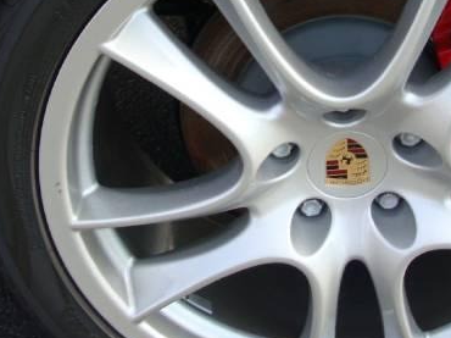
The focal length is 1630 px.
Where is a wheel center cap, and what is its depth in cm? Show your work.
Location: (348, 165)
Edge pixels: (307, 171), (387, 158)
Size in pixels = √((387 − 307)² + (171 − 158)²) = 81 px
Real size ≈ 7.9 cm
Distance = focal length × real size / size in pixels = 1630 × 7.9 / 81 = 159.0 cm
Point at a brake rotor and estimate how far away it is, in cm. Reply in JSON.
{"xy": [290, 16], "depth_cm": 168.7}
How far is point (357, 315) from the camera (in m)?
1.77
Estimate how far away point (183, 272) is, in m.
1.63
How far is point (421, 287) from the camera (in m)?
1.80
